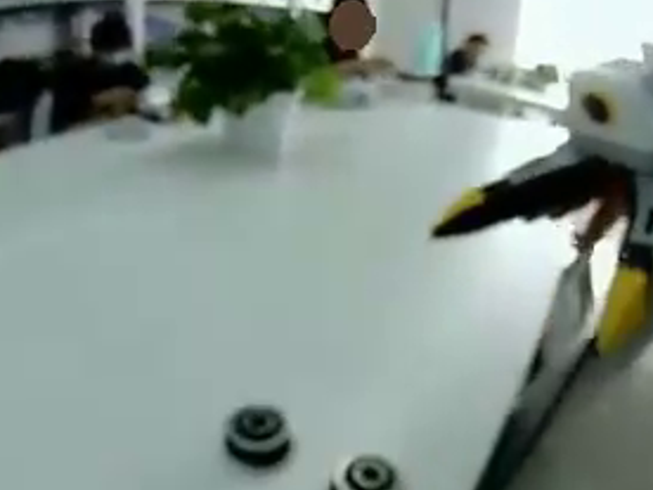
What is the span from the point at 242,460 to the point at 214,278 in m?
0.25

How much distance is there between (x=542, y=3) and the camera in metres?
4.14

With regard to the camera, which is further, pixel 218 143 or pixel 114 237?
pixel 218 143

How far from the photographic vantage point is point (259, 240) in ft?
1.99

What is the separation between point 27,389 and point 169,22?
2.79 metres

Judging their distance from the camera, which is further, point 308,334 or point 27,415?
point 308,334

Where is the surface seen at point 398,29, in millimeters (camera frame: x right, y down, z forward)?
(733, -2098, 4546)

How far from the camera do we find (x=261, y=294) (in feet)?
1.61

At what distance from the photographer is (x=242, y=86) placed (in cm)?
86.8

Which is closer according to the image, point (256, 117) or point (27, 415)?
point (27, 415)

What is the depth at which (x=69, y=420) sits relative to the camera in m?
0.31

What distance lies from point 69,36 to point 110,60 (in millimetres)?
691

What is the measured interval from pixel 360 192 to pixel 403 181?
121 millimetres

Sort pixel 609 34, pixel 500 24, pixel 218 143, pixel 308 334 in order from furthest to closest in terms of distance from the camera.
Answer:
1. pixel 500 24
2. pixel 609 34
3. pixel 218 143
4. pixel 308 334

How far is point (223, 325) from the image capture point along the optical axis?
0.43 metres

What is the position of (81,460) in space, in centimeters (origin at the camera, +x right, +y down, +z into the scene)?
(-15.7, 13.7, 27.5)

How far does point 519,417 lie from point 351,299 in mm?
199

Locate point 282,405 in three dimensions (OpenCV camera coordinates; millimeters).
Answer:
(-30, 115, 346)

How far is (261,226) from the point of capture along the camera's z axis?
0.65 meters

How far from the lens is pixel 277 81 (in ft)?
2.87

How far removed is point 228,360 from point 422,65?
2.00 metres

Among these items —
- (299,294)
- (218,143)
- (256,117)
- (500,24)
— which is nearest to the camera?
(299,294)

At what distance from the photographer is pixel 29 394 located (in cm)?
32.5
